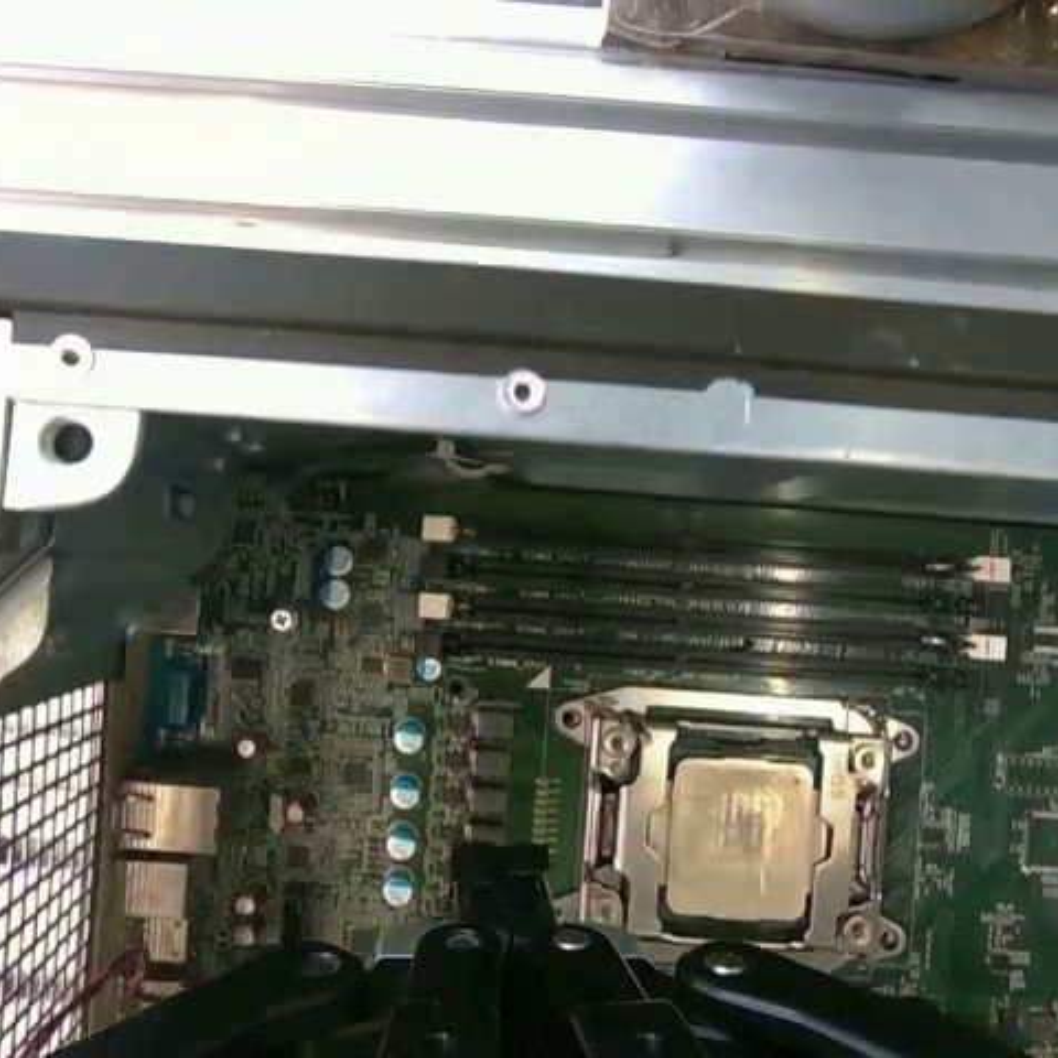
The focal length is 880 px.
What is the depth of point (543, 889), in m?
0.135
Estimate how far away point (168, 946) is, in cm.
22.7
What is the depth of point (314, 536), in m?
0.244
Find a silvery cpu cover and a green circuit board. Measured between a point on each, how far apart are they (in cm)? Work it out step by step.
Silvery cpu cover: at (735, 719), depth ≈ 24.2 cm
Green circuit board: at (1039, 818), depth ≈ 24.5 cm
Offset in the image plane ≈ 9.3 cm
Depth offset = 24.5 - 24.2 = 0.3 cm
Straight-line distance = √(offset in the image plane² + depth offset²) = √(9.3² + 0.3²) = 9.3 cm
